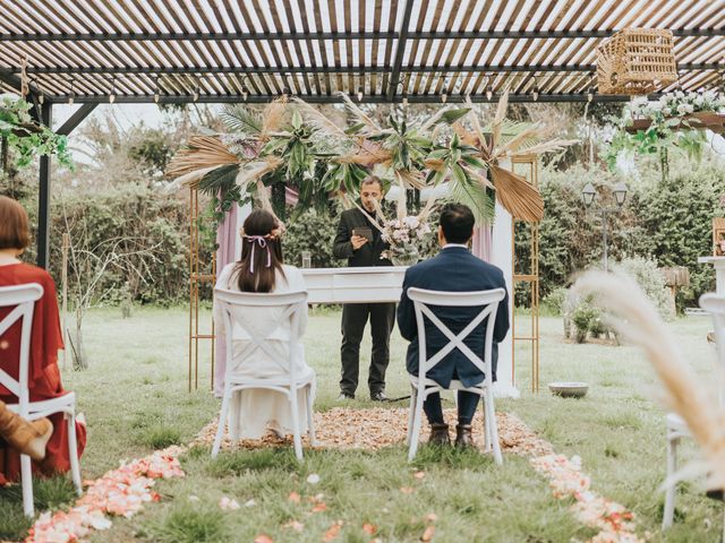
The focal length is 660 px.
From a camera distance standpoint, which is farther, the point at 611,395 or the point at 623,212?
the point at 623,212

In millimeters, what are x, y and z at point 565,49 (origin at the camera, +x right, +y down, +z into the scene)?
(1771, -1938, 5770)

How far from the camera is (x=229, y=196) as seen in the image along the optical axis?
5.27 m

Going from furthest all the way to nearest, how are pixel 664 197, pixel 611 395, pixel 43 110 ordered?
pixel 664 197 → pixel 43 110 → pixel 611 395

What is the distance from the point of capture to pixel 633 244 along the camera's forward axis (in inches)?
539

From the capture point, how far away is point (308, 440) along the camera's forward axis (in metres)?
4.19

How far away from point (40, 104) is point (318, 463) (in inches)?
214

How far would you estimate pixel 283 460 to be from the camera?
3523 mm

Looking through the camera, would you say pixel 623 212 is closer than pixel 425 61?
No

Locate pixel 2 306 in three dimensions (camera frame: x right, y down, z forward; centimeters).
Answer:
(-149, 14, 274)

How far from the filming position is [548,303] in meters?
13.4

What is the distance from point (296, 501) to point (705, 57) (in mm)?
5522

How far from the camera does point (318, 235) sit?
1308 cm

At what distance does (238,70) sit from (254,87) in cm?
63

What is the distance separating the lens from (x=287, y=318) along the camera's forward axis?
3.73 m

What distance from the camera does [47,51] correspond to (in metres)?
5.83

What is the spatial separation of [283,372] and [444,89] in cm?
399

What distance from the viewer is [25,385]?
2801 mm

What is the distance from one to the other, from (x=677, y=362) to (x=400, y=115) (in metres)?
15.9

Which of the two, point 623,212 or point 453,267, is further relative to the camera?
point 623,212

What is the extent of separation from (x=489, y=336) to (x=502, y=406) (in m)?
1.87

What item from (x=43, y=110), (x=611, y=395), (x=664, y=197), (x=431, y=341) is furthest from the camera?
(x=664, y=197)

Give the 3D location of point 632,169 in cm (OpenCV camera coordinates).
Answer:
(682, -259, 1672)
